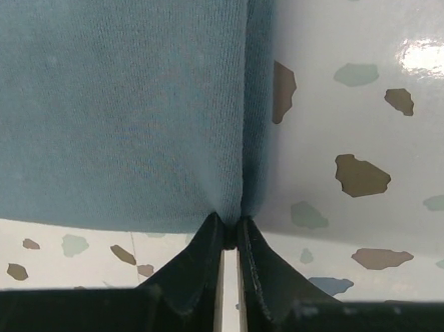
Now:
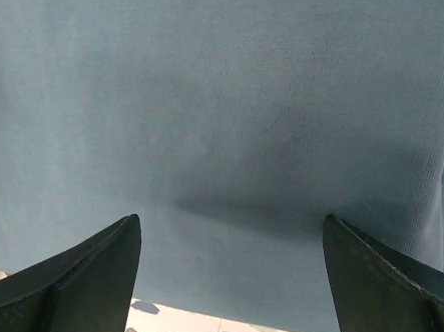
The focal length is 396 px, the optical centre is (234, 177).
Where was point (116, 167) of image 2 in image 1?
out of view
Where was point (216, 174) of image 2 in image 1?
out of view
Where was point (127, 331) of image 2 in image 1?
[24, 245]
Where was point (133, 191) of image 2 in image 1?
out of view
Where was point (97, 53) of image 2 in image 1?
out of view
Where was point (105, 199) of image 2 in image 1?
out of view
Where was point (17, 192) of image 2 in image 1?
out of view
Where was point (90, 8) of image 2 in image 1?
out of view
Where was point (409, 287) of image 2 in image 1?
on the gripper
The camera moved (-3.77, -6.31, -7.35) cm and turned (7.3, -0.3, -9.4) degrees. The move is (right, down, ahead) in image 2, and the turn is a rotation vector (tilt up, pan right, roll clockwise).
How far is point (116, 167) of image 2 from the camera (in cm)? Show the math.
In image 1: out of view, so can't triangulate
Depth ≈ 16.8 cm
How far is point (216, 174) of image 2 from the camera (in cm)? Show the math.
In image 1: out of view, so can't triangulate
Depth ≈ 15.4 cm
